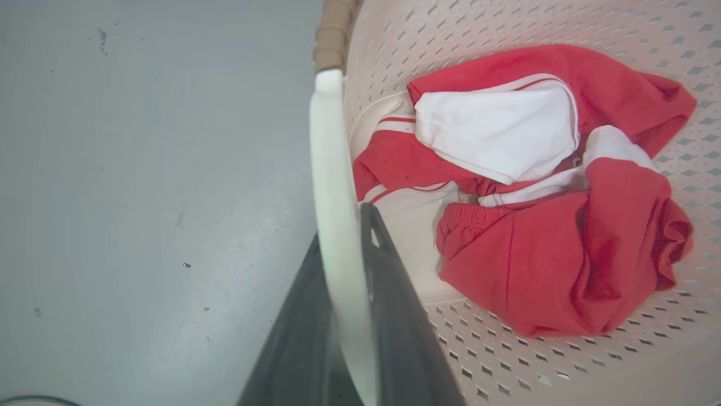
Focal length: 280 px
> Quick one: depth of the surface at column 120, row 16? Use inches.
Looks like 16.8 in.
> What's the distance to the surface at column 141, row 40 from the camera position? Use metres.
That's 0.423 m.
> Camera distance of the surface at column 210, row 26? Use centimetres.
It's 42.2 cm away.
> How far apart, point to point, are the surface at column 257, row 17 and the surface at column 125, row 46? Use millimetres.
My estimate is 218 mm.
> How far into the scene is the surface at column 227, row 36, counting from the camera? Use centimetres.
Depth: 41.8 cm.
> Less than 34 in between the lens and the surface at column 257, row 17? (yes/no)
Yes
